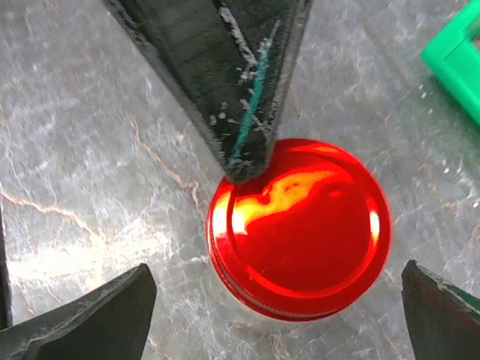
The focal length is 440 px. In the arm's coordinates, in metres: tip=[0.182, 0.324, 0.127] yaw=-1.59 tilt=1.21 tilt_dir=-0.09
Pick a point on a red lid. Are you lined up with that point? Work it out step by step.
Red lid: pixel (301, 221)
Spot straight below the gripper: (277, 274)
Offset right in the image: about 0.005 m
Offset up in the image: about 0.015 m
Image right, in the arm's axes = (cos(yaw), sin(yaw)) = (cos(-1.59), sin(-1.59)) = (-0.019, -1.000)
Image up, in the arm's axes = (-sin(yaw), cos(yaw)) = (1.000, -0.019)
Move = offset right * image right + offset up * image up = 0.005 * (-0.019, -1.000) + 0.015 * (1.000, -0.019) = (0.015, -0.005) m
Goal = tip + move = (0.182, 0.324) + (0.015, -0.005) = (0.197, 0.319) m
Length of the move = sqrt(0.015^2 + (-0.005)^2) = 0.016 m
Lined up (within 0.02 m)? 0.016 < 0.02, so yes
